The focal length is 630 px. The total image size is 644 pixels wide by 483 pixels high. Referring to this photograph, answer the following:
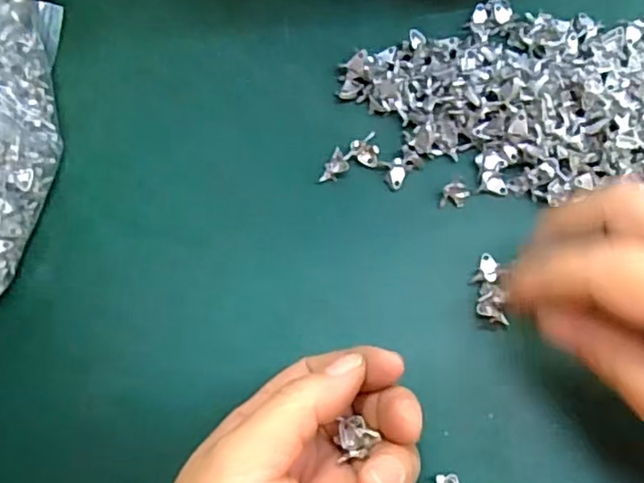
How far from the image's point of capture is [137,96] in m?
0.30

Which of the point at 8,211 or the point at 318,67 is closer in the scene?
the point at 8,211

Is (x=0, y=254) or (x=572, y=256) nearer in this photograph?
(x=572, y=256)

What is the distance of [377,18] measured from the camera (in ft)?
1.02

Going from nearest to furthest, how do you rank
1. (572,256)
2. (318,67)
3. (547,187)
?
(572,256) → (547,187) → (318,67)

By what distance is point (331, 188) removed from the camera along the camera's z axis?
0.29m

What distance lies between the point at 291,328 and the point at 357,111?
106 mm

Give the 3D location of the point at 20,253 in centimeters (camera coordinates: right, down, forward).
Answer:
(-13.2, 0.5, 28.3)

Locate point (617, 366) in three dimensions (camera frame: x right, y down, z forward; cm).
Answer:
(9.6, 4.0, 20.2)

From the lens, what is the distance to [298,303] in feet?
0.90

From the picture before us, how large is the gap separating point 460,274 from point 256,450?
12.1 centimetres

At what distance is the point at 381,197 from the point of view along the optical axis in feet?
0.94

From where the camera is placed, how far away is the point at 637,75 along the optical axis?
0.28m

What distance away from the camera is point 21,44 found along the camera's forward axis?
304mm

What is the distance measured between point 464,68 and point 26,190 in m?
0.20

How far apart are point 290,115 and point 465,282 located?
0.369 ft

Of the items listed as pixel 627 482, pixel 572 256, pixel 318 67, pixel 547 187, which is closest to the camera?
pixel 572 256

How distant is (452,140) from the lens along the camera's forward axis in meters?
0.28

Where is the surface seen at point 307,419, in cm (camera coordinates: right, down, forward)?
(-0.5, 5.7, 20.6)

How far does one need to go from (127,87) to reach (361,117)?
114 millimetres

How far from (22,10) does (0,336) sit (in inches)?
6.07

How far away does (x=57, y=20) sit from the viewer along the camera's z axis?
31.6cm

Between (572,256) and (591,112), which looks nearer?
(572,256)
